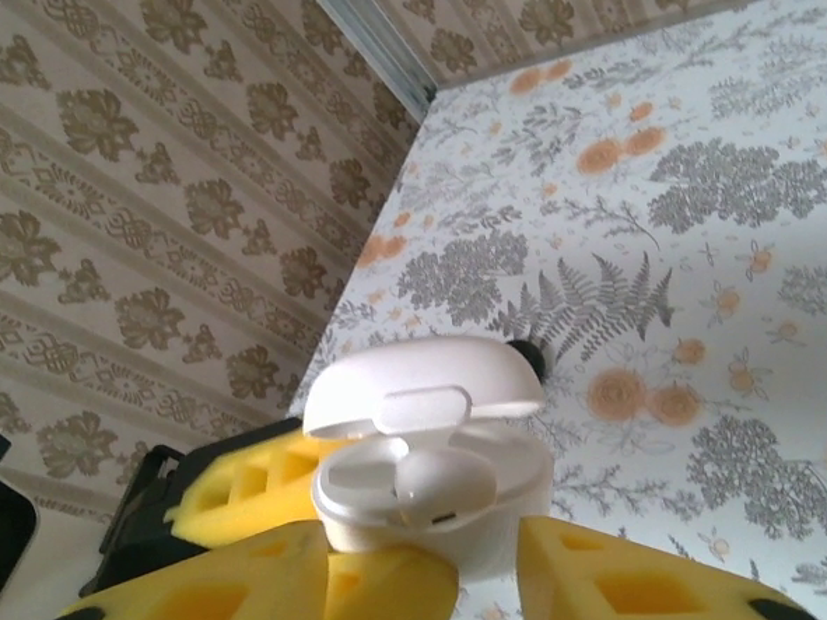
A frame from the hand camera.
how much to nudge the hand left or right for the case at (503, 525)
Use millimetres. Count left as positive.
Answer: -14
